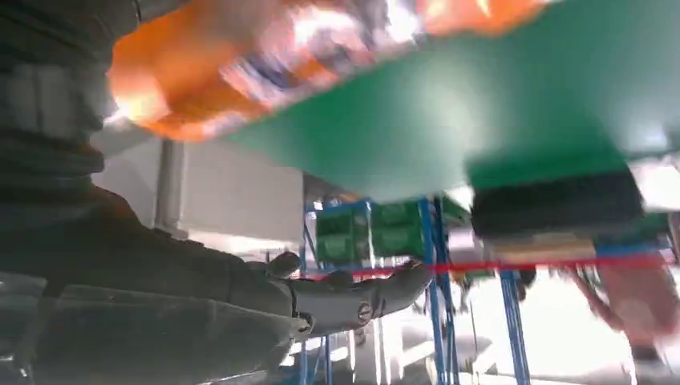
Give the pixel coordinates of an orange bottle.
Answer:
(265, 65)

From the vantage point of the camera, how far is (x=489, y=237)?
70.1 cm
